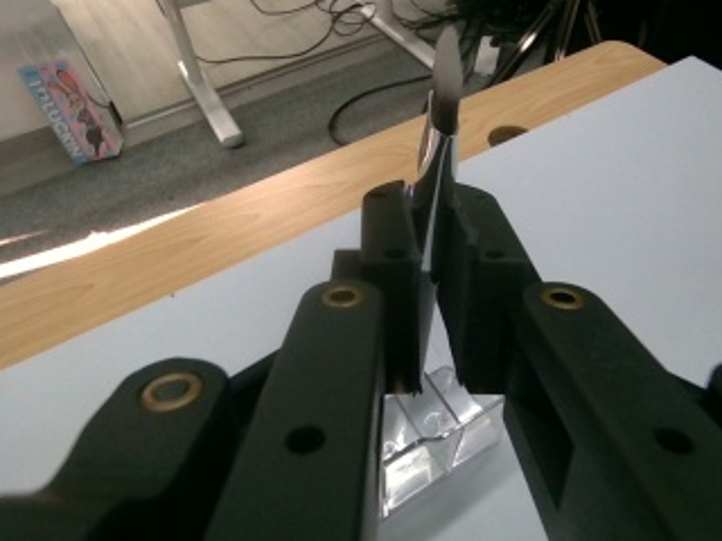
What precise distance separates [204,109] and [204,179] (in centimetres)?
29.2

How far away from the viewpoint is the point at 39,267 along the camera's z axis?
4.220 ft

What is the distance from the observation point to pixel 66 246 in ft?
4.34

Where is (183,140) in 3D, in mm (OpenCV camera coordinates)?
(-551, -406, 1574)

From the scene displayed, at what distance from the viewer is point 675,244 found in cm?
36.6

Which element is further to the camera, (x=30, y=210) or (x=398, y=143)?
(x=30, y=210)

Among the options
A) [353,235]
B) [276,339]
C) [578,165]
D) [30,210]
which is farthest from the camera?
[30,210]

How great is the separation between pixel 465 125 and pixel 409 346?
1.494 feet

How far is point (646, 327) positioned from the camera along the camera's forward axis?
0.33 meters

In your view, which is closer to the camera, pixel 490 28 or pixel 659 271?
pixel 659 271

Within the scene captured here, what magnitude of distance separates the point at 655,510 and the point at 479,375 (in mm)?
48

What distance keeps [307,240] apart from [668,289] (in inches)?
10.83

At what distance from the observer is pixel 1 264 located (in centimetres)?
129.6

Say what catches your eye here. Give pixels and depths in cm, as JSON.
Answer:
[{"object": "thin dark metal utensil", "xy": [438, 145], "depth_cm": 9.8}]

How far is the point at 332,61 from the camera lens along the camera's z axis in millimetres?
1833

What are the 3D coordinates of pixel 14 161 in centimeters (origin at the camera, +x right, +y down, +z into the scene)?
(-103.5, -32.8, 154.0)

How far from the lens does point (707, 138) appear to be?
0.44m

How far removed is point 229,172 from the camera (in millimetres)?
1468
